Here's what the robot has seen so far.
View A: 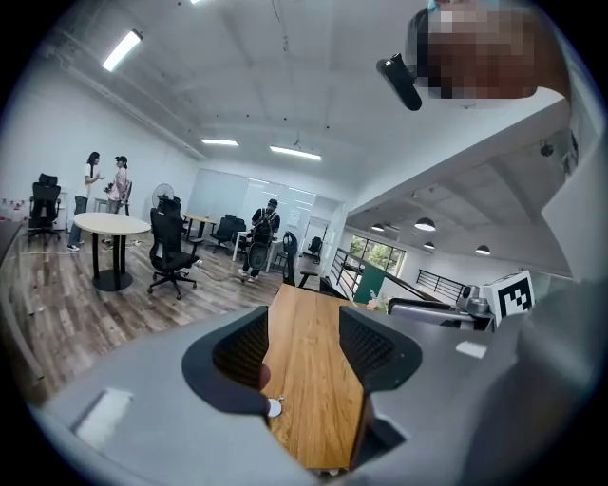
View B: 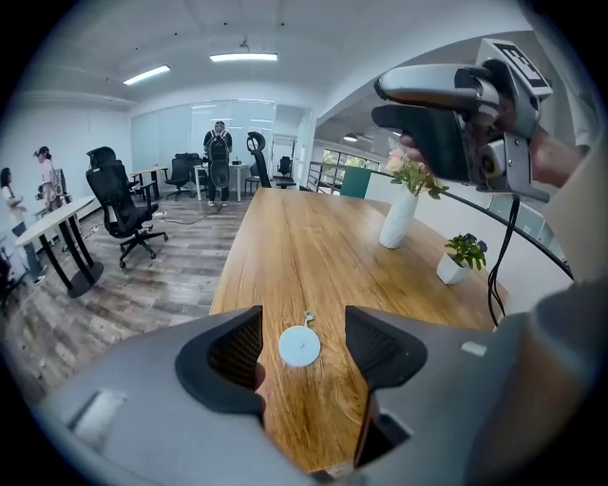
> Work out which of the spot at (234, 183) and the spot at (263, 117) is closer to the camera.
spot at (263, 117)
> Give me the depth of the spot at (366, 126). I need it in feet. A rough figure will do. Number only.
16
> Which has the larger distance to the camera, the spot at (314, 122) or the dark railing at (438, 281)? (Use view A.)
dark railing at (438, 281)
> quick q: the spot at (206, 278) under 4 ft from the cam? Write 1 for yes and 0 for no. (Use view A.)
0
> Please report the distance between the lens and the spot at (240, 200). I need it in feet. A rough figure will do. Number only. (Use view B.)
9
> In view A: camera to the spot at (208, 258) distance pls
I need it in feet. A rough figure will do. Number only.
9
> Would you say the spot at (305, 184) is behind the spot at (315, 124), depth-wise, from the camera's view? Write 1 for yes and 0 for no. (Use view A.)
1
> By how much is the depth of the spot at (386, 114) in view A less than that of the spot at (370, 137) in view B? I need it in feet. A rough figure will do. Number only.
11
